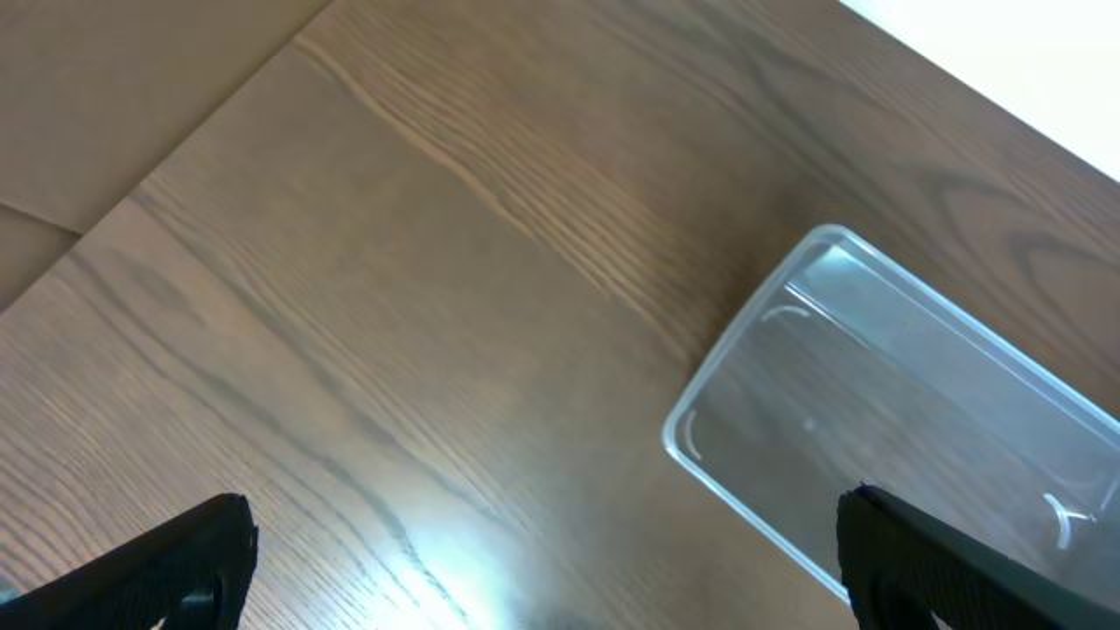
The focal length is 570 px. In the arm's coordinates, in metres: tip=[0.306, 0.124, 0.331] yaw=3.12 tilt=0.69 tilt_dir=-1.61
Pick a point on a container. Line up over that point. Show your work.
Container: at (910, 438)
Where the gripper would land: (556, 465)
Error right in the picture ~ 0.273 m
Error up in the picture ~ 0.022 m
Picture right, in the arm's axes = (cos(yaw), sin(yaw)) = (cos(3.12), sin(3.12)) = (-1.000, 0.022)
Picture up, in the arm's axes = (-sin(yaw), cos(yaw)) = (-0.022, -1.000)
Move = error right * picture right + error up * picture up = 0.273 * (-1.000, 0.022) + 0.022 * (-0.022, -1.000) = (-0.273, -0.016) m
Target = tip + move = (0.306, 0.124) + (-0.273, -0.016) = (0.033, 0.108) m
Length of the move = sqrt((-0.273)**2 + (-0.016)**2) = 0.273 m
Lined up before the move (within 0.02 m)? 0.273 >= 0.02, so no
